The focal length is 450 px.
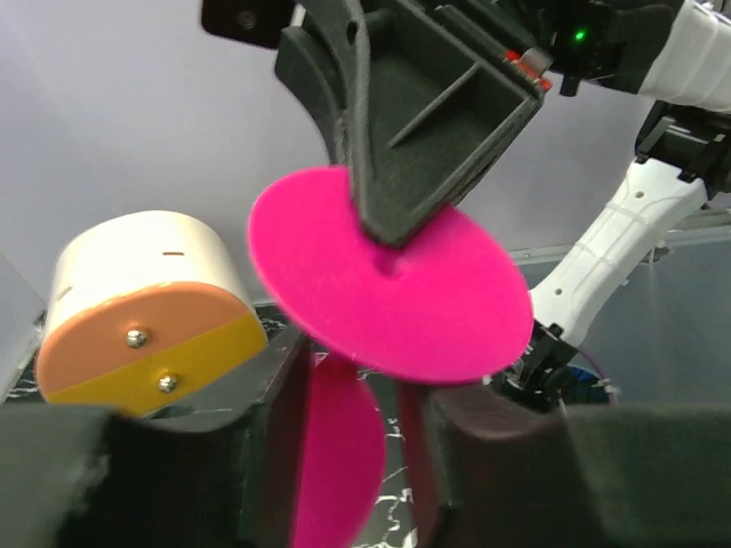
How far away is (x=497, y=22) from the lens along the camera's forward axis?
0.520 ft

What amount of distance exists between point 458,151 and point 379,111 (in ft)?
0.092

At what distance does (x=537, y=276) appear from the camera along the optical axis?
28.35 inches

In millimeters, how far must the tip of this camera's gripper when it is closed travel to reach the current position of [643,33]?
228

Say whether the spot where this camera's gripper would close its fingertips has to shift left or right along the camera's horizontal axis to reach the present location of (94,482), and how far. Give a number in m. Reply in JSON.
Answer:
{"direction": "left", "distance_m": 0.020}

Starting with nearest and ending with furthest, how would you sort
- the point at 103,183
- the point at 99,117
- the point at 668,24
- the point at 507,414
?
the point at 507,414 < the point at 668,24 < the point at 99,117 < the point at 103,183

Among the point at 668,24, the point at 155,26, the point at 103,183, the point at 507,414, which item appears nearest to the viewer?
the point at 507,414

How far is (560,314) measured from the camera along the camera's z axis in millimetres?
450

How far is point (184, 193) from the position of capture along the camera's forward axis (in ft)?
2.149

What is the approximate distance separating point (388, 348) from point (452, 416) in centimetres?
2.1

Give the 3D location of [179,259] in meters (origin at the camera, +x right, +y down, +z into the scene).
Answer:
(-0.189, -0.019, 0.476)

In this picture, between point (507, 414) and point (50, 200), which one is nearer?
point (507, 414)

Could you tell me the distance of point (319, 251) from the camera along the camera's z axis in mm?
104

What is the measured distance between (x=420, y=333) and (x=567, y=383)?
16.96 inches

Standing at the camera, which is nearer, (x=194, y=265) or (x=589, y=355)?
(x=194, y=265)

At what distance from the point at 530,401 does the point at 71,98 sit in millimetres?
662

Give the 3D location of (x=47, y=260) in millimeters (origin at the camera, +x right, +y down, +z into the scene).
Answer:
(-524, -27, 748)

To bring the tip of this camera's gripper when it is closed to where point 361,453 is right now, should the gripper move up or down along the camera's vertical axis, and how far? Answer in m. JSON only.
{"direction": "down", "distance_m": 0.038}

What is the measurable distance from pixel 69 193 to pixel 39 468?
29.68 inches

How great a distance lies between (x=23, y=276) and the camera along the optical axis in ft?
2.538

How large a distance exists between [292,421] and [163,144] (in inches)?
23.08

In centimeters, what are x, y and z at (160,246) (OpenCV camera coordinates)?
(-21.7, -3.4, 49.1)

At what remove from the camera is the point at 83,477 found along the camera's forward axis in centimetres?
3.5

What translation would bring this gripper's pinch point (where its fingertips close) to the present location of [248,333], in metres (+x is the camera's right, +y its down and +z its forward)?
(-0.121, 0.045, 0.354)

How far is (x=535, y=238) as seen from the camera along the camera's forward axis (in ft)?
2.490

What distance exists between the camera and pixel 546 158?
655 millimetres
